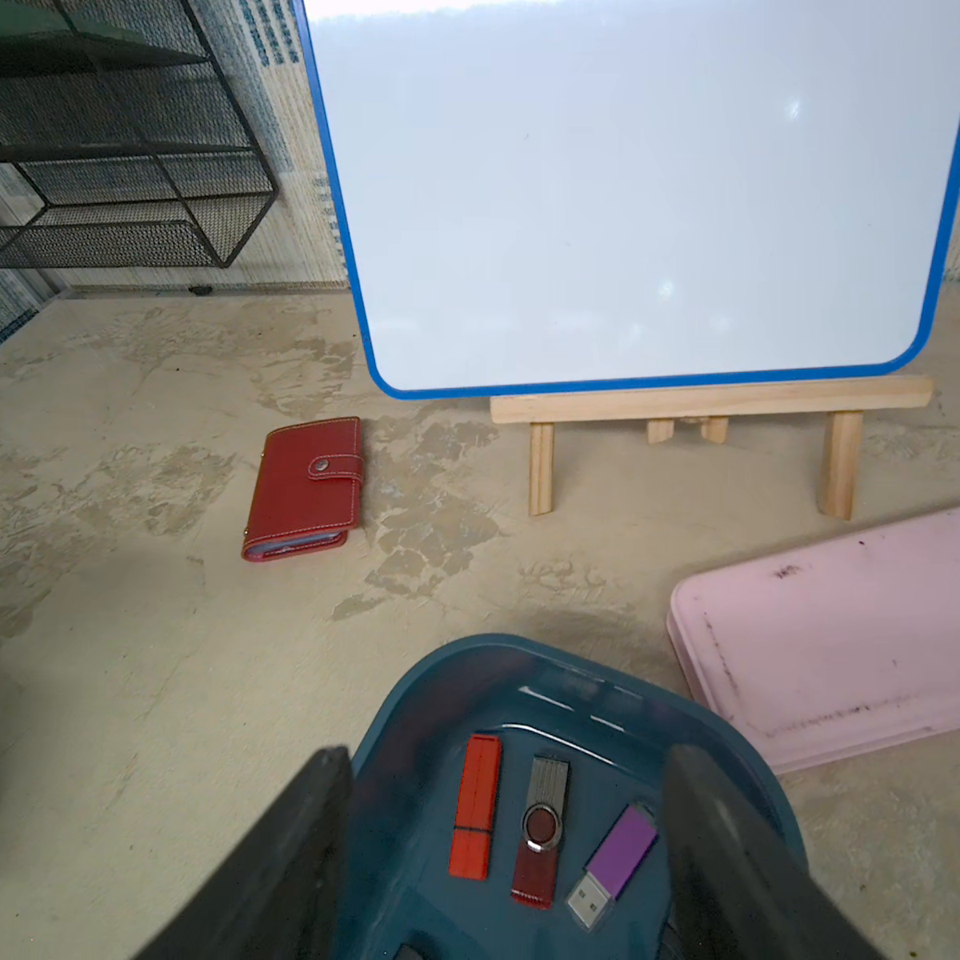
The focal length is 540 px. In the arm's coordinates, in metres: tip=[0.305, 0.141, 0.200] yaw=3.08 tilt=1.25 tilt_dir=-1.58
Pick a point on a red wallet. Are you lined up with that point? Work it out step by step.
Red wallet: pixel (305, 505)
Where the gripper would land, going straight down: (574, 938)
Offset right in the image ≈ -0.170 m
Offset up in the image ≈ 0.222 m
Image right, in the arm's axes = (cos(yaw), sin(yaw)) = (cos(3.08), sin(3.08)) = (-0.998, 0.062)
Image up, in the arm's axes = (-sin(yaw), cos(yaw)) = (-0.062, -0.998)
Move = offset right × image right + offset up × image up = -0.170 × (-0.998, 0.062) + 0.222 × (-0.062, -0.998) = (0.156, -0.232) m
Target = tip + move = (0.305, 0.141) + (0.156, -0.232) = (0.461, -0.091) m
Length of the move = √(0.156² + (-0.232)²) = 0.280 m
Lined up (within 0.02 m)? 0.280 ≥ 0.02, so no
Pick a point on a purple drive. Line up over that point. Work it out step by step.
Purple drive: pixel (630, 838)
Where the gripper would land, going straight down: (574, 938)
Offset right in the image ≈ 0.028 m
Offset up in the image ≈ 0.031 m
Image right, in the arm's axes = (cos(yaw), sin(yaw)) = (cos(3.08), sin(3.08)) = (-0.998, 0.062)
Image up, in the arm's axes = (-sin(yaw), cos(yaw)) = (-0.062, -0.998)
Move = offset right × image right + offset up × image up = 0.028 × (-0.998, 0.062) + 0.031 × (-0.062, -0.998) = (-0.030, -0.029) m
Target = tip + move = (0.305, 0.141) + (-0.030, -0.029) = (0.275, 0.112) m
Length of the move = √((-0.030)² + (-0.029)²) = 0.042 m
Already lined up (within 0.02 m)? 0.042 ≥ 0.02, so no
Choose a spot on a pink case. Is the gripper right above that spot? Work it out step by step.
Pink case: pixel (865, 642)
Where the gripper would land, going straight down: (574, 938)
Offset right in the image ≈ 0.145 m
Offset up in the image ≈ 0.096 m
Image right, in the arm's axes = (cos(yaw), sin(yaw)) = (cos(3.08), sin(3.08)) = (-0.998, 0.062)
Image up, in the arm's axes = (-sin(yaw), cos(yaw)) = (-0.062, -0.998)
Move = offset right × image right + offset up × image up = 0.145 × (-0.998, 0.062) + 0.096 × (-0.062, -0.998) = (-0.151, -0.087) m
Target = tip + move = (0.305, 0.141) + (-0.151, -0.087) = (0.154, 0.054) m
Length of the move = √((-0.151)² + (-0.087)²) = 0.174 m
Lined up (within 0.02 m)? 0.174 ≥ 0.02, so no
